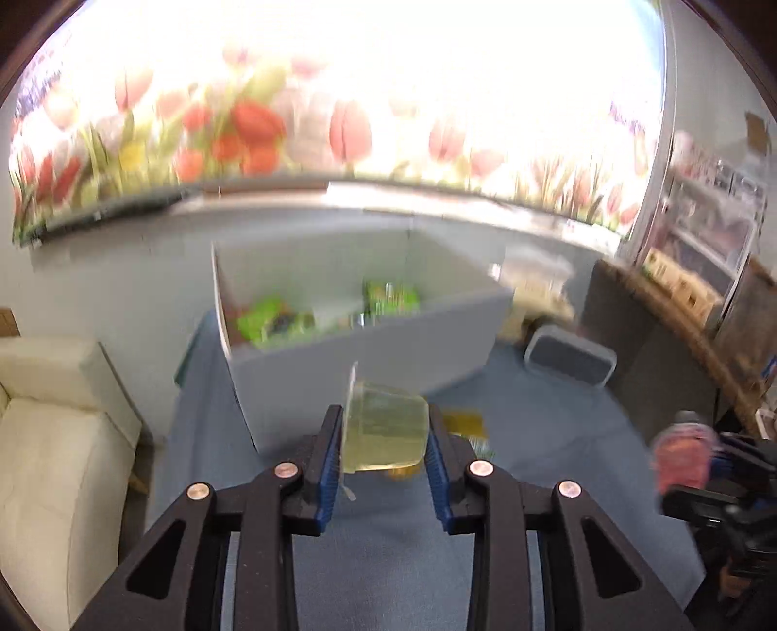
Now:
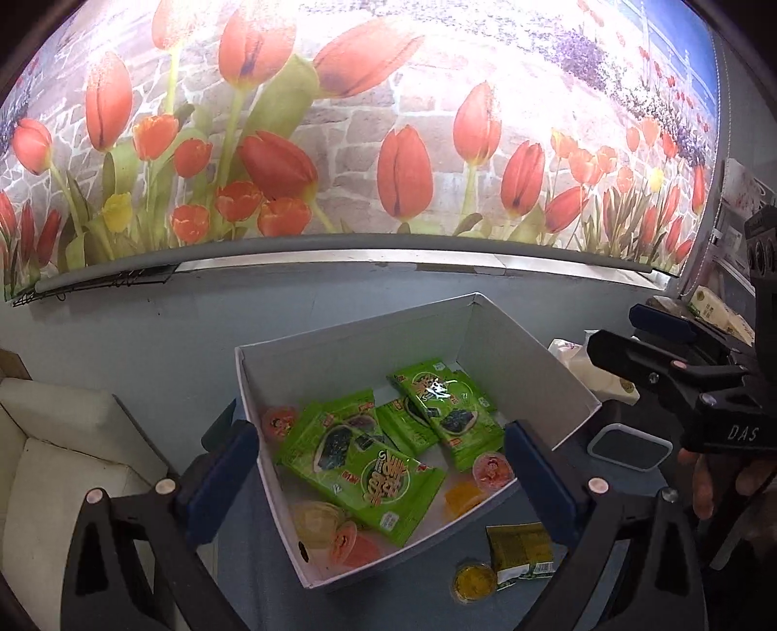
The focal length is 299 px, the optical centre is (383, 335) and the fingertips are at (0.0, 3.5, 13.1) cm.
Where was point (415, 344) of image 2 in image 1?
[359, 261]
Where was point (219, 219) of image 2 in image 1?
[211, 162]
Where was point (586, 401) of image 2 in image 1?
[496, 289]
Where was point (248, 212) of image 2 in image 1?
[234, 157]
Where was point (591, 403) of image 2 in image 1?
[501, 289]
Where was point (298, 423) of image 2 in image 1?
[256, 311]
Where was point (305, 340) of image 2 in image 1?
[267, 243]
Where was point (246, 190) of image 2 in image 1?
[233, 141]
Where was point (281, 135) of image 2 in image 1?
[262, 103]
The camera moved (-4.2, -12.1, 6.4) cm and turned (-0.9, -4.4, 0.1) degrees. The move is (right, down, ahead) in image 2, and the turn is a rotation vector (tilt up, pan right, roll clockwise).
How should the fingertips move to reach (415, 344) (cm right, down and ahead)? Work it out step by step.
Same point in image 1: (359, 261)
Lens distortion: small
With the camera's turn undone = (359, 261) rotated by (0.9, 4.4, -0.1) degrees = (382, 256)
Parallax in y = 256 - 344 = -88 px
Pixels from centre = 256 - 335 = -79 px
Depth = (focal length * move down - pixels from centre * move ahead) / parallax = (299 * (-12.1) - (-79) * 6.4) / (-88) = (-3617.9 - (-505.6)) / (-88) = -3112.3 / (-88) = 35.4 cm
Right of the camera = (x - centre x) * depth / focal length = (415 - 383) * 35.4 / 299 = 3.8 cm
Down from the camera = (y - centre y) * depth / focal length = (344 - 335) * 35.4 / 299 = 1.1 cm
From the fingertips = (right, down, depth) - fingertips = (3.8, 1.1, 35.4) - (0.0, 3.5, 13.1) = (3.8, -2.4, 22.3) cm
Between the fingers? no
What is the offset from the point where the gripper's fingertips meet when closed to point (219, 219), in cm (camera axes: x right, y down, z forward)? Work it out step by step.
Same point in image 1: (211, 162)
Lens distortion: too large to triangulate
Estimated depth: about 25.9 cm
Right of the camera: about -17.0 cm
Down from the camera: about -12.1 cm
From the fingertips = (right, down, depth) - fingertips = (-17.0, -12.1, 25.9) - (0.0, 3.5, 13.1) = (-17.0, -15.6, 12.8) cm
Between the fingers? no
